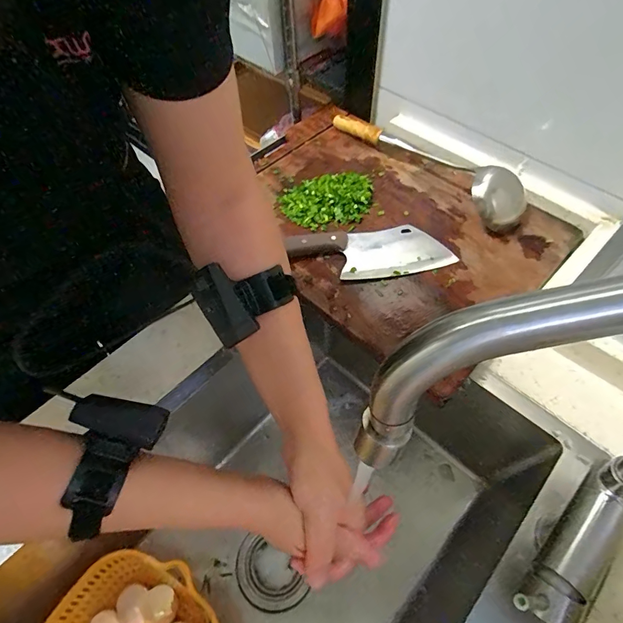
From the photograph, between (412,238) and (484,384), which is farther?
(412,238)

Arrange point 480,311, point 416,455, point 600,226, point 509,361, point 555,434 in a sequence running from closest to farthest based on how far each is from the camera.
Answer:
point 480,311 < point 555,434 < point 509,361 < point 600,226 < point 416,455

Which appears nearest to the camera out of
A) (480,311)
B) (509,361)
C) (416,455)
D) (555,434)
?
(480,311)

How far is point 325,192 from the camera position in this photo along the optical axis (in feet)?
1.933

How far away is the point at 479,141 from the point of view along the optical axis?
0.634 m

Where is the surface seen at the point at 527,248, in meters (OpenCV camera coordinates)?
(0.298, -0.087, 0.545)

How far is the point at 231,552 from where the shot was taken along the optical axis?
1.901 feet

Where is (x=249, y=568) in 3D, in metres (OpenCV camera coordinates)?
(-0.086, 0.364, 0.567)

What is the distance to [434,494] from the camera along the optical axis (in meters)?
0.612

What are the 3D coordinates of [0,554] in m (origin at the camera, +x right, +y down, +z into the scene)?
(-0.302, 0.237, 0.397)

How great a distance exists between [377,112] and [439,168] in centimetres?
16.6

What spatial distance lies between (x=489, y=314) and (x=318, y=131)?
63.4 centimetres

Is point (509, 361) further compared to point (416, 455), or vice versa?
point (416, 455)

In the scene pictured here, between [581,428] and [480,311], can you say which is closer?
[480,311]

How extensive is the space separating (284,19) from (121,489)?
67.3cm

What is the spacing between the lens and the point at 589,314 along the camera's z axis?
156 millimetres

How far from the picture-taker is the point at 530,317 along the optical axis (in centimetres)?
15.6

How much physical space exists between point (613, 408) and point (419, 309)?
0.793 feet

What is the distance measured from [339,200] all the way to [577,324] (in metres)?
0.466

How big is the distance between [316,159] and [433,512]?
588 millimetres

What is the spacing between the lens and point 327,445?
361 mm

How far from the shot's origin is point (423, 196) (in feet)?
1.983

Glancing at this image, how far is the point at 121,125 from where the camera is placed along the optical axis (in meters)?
0.369
